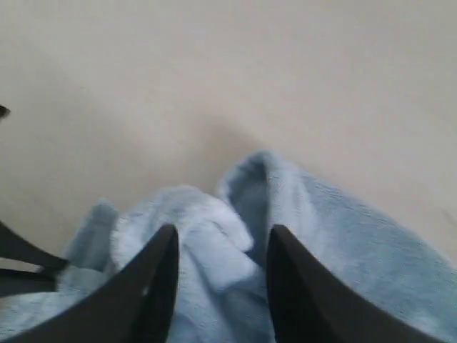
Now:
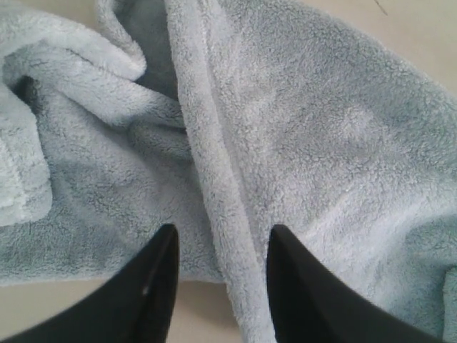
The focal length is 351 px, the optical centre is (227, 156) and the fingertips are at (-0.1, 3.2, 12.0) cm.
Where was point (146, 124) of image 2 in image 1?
[240, 291]
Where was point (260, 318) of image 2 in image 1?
out of view
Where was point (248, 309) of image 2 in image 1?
out of view
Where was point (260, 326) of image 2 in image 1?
out of view
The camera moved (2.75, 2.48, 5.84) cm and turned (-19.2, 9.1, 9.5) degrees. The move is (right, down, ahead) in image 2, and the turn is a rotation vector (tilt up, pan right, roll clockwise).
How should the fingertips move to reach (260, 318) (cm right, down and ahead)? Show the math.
Same point in image 1: out of view, so can't triangulate
Depth ≈ 16.9 cm
Right of the camera = (x − centre x) × depth / focal length = (260 − 227) × 16.9 / 351 = 1.6 cm
Down from the camera = (y − centre y) × depth / focal length = (318 − 156) × 16.9 / 351 = 7.8 cm
From the fingertips = (right, down, depth) − fingertips = (1.6, 7.8, 16.9) − (-0.1, 3.2, 12.0) = (1.7, 4.6, 4.9) cm
Between the fingers? no
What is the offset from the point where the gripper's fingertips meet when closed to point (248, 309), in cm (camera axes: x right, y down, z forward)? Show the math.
Same point in image 1: out of view, so can't triangulate
Depth ≈ 16.8 cm
Right of the camera = (x − centre x) × depth / focal length = (248 − 227) × 16.8 / 351 = 1.0 cm
Down from the camera = (y − centre y) × depth / focal length = (309 − 156) × 16.8 / 351 = 7.3 cm
From the fingertips = (right, down, depth) − fingertips = (1.0, 7.3, 16.8) − (-0.1, 3.2, 12.0) = (1.1, 4.1, 4.8) cm
Between the fingers? no
